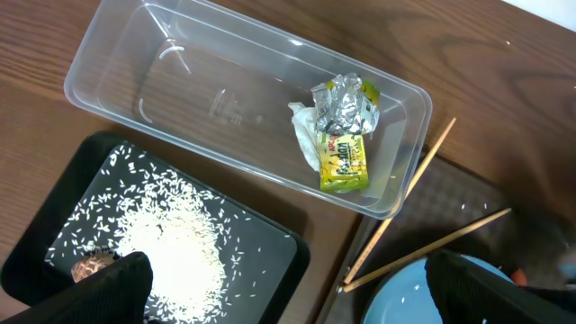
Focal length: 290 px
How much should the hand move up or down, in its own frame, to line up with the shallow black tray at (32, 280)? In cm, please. Down by 17.9 cm.
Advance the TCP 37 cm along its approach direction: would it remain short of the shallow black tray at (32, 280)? No.
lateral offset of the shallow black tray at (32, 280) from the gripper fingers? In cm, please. Left by 27.7 cm.
